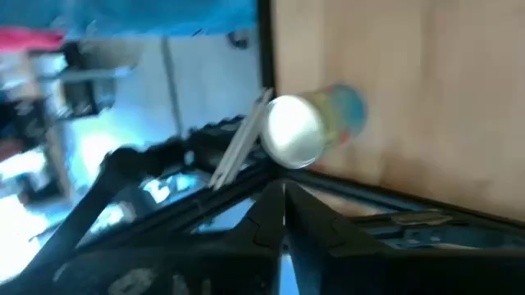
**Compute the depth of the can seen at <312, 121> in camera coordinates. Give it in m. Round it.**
It's about 0.22 meters away.

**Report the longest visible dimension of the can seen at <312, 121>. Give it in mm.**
117 millimeters.

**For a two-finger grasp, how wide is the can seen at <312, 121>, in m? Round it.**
Roughly 0.06 meters.

